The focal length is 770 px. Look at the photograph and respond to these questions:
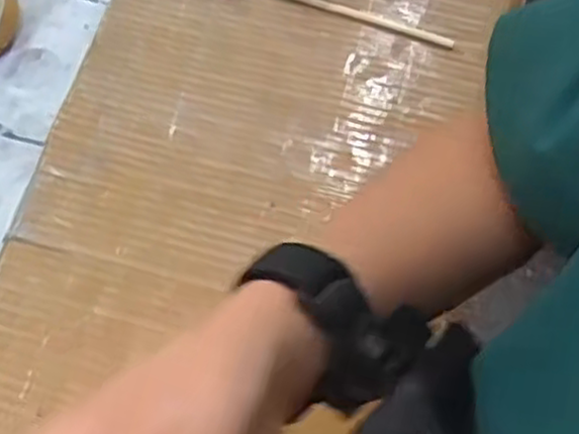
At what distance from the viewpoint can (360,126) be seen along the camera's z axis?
1.598 feet

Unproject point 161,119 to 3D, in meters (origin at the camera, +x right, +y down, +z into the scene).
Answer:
(-0.084, -0.064, 0.492)

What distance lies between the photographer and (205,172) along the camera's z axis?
1.558 feet

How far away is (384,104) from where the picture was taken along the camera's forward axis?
493 mm

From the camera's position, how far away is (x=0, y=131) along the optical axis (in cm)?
52.5

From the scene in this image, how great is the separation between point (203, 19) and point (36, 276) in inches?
8.27

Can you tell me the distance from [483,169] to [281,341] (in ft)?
0.440

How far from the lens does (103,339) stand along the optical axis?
0.429 metres

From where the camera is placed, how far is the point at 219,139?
1.589 ft

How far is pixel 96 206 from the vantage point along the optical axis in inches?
18.21

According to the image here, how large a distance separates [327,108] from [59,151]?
172 mm

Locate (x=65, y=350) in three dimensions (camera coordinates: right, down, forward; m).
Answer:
(-0.126, 0.074, 0.425)

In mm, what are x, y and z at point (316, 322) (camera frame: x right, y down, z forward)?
(9, 36, 263)

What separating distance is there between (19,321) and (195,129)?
158mm

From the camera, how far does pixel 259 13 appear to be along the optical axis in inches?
20.77

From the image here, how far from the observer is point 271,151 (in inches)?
18.91

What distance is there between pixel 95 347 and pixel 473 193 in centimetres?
22.5
